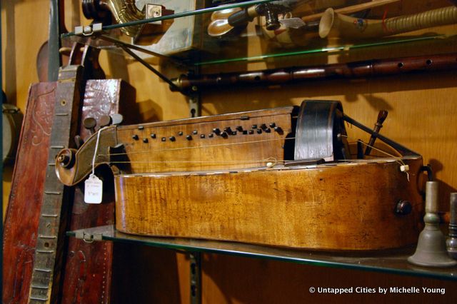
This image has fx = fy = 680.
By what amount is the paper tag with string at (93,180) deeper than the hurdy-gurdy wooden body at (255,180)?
0.23 m.

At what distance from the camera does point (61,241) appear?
1.38 m.

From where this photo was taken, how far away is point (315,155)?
1.05 m.

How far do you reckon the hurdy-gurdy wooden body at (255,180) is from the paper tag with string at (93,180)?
0.37 m.

